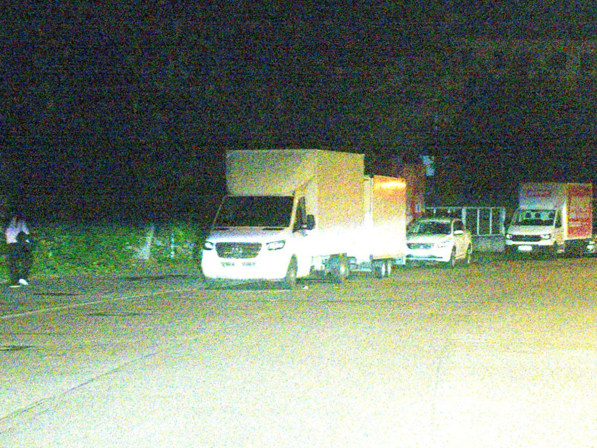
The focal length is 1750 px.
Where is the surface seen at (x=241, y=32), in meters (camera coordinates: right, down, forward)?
(-1.52, -5.06, 46.81)

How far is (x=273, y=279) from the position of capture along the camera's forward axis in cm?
3781

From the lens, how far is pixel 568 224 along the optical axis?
71650 mm

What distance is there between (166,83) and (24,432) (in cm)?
2850

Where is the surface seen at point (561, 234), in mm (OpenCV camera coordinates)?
(10743, 420, 71111)

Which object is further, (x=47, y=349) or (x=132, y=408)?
(x=47, y=349)

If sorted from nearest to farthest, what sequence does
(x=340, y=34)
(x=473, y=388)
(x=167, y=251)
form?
(x=473, y=388) < (x=167, y=251) < (x=340, y=34)

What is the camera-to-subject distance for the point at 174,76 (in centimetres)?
4186

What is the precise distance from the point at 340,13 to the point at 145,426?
134ft

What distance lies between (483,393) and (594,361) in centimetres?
490

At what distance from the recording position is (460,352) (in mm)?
21727

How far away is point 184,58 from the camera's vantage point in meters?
42.7

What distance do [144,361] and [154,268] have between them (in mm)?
27205

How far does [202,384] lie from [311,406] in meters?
2.23

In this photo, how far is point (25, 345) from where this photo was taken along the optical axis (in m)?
22.5

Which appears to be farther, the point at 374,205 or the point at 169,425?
the point at 374,205

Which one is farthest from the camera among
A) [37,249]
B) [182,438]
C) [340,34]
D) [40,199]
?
[340,34]

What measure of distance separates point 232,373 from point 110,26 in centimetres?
2595

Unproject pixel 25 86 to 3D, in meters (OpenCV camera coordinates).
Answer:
(-7.12, -3.56, 45.91)

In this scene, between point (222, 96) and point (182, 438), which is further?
point (222, 96)

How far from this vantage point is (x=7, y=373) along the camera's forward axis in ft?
60.0

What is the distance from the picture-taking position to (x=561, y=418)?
47.3 feet

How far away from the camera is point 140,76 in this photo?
44.4 m
